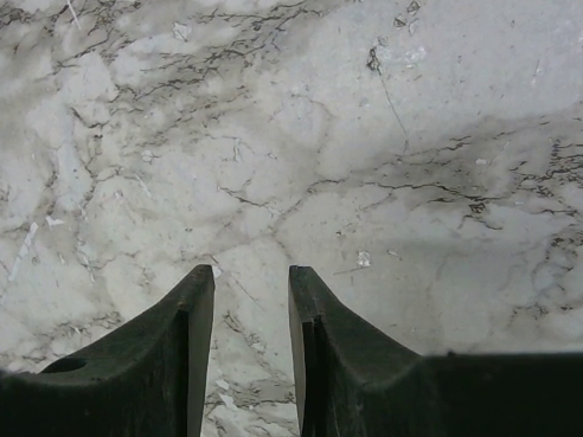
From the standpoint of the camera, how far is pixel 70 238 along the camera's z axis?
11.64 inches

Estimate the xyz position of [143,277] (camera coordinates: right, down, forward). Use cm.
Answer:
(-8.8, 3.5, 27.3)

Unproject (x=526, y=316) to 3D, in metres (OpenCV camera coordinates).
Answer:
(0.092, 0.038, 0.185)

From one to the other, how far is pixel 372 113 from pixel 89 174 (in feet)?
0.577

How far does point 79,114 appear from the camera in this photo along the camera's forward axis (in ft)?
0.881

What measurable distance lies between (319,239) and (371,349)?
13.7 centimetres

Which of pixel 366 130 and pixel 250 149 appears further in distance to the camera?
pixel 250 149

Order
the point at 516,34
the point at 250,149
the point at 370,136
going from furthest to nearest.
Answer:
1. the point at 250,149
2. the point at 370,136
3. the point at 516,34

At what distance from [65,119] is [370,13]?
0.625ft

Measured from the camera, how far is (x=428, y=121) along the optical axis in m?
0.185

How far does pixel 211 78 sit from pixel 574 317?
0.185 m

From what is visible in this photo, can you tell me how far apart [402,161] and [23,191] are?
25.5 cm

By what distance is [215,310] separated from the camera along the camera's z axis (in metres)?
0.254

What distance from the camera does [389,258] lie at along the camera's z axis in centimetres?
20.5

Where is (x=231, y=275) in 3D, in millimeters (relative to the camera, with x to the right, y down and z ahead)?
(-32, 30, 244)

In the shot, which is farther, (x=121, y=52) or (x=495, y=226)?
(x=121, y=52)

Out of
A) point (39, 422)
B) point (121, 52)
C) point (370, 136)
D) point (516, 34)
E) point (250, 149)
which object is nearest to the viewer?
point (39, 422)

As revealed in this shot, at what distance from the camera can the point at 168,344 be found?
86 mm

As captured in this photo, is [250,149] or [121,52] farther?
[121,52]

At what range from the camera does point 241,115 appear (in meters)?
0.222

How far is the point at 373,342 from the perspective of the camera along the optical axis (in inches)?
3.36

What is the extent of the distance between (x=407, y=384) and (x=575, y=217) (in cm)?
15.9

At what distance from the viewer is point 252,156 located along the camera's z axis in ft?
0.734
